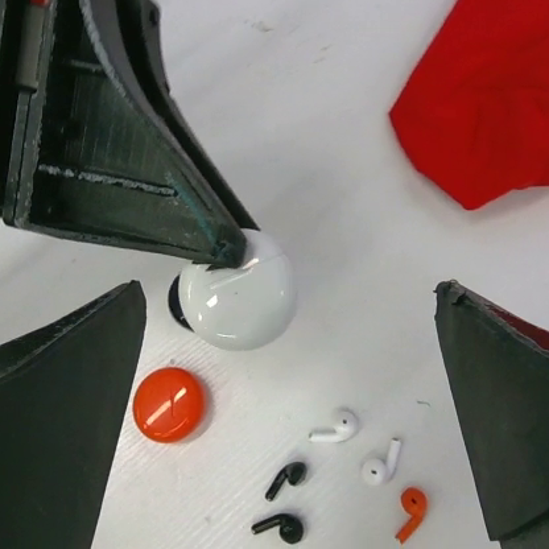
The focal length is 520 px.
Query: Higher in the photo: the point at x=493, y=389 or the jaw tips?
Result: In the photo, the jaw tips appear higher than the point at x=493, y=389.
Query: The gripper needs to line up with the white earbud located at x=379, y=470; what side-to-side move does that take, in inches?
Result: My estimate is 2.2 inches right.
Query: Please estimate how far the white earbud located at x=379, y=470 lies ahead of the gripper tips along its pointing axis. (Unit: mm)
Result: Looks like 7 millimetres.
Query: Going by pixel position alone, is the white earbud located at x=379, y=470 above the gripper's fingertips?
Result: No.
